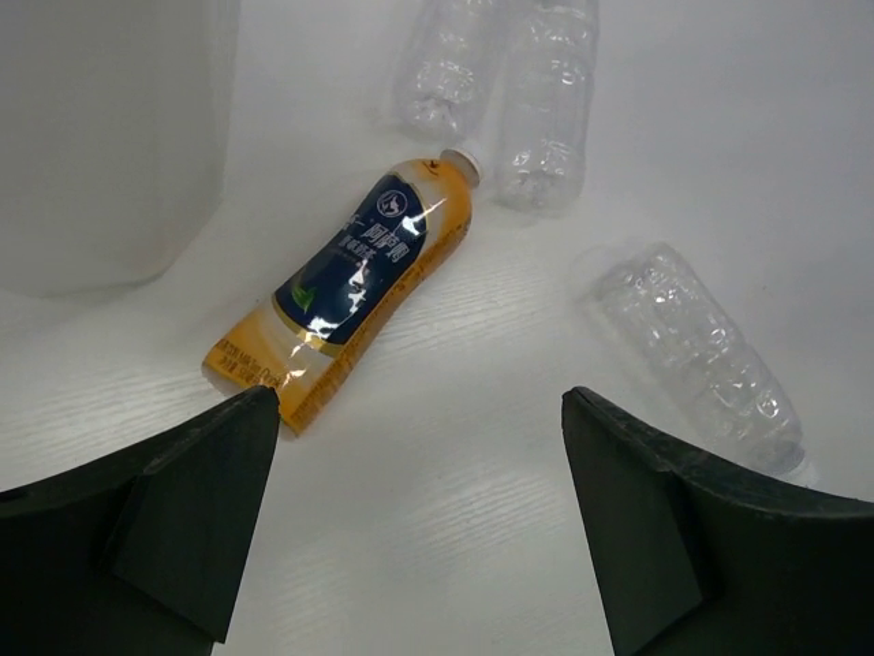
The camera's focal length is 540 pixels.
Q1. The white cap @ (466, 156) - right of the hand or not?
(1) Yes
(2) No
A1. 1

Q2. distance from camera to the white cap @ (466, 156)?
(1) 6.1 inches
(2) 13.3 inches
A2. 2

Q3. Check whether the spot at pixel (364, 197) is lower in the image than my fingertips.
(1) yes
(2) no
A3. 2

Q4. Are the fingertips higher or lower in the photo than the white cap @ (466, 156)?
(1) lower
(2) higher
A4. 1

